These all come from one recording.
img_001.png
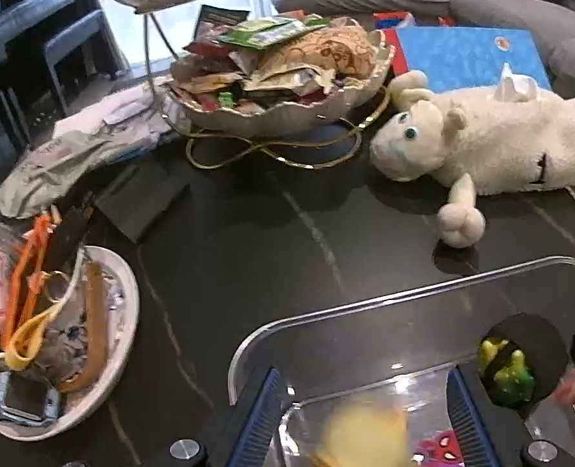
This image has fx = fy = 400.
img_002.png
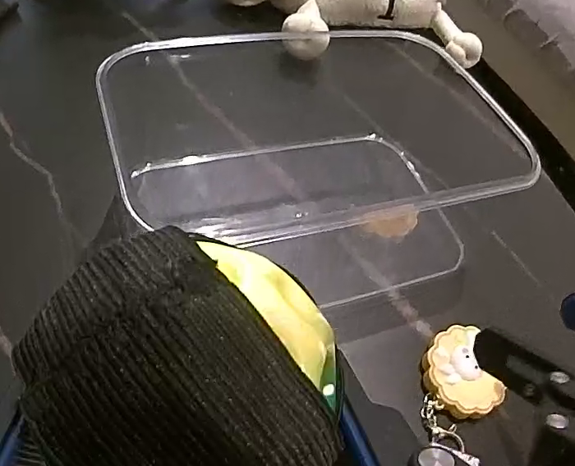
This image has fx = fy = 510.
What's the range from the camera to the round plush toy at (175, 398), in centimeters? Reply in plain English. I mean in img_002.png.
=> Depth: 6.6 centimeters.
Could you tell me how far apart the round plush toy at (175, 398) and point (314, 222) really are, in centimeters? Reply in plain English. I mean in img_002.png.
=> 14.6 centimeters
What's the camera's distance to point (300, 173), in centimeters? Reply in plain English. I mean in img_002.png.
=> The camera is 36.0 centimeters from point (300, 173).
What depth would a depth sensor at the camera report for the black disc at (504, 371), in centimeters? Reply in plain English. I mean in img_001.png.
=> Around 20.8 centimeters.
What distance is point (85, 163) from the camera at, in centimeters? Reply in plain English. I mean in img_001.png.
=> I'd say 40.3 centimeters.
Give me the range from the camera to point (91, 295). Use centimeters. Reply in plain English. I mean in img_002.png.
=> The camera is 7.4 centimeters from point (91, 295).
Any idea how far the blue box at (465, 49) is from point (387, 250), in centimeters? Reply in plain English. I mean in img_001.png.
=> Roughly 33.8 centimeters.
